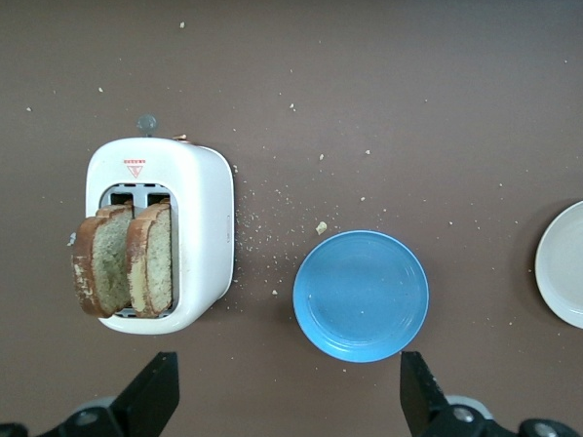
tool tip to the slice at (99, 261), in tool frame

193 millimetres to the left, 3 millimetres up, 191 millimetres forward

How much further along its pointing direction must the tool tip go to reach the level of the white toaster?

around 249 millimetres

Figure out whether the blue plate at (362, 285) lies left or right of the hand.

right

Going 200 millimetres along the direction the fingers point: short of the blue plate still?

yes

Per the end effector's camera, does it need to go up or down to point at the white toaster?

up

L/R offset to the white toaster from the tips?

172 millimetres to the left

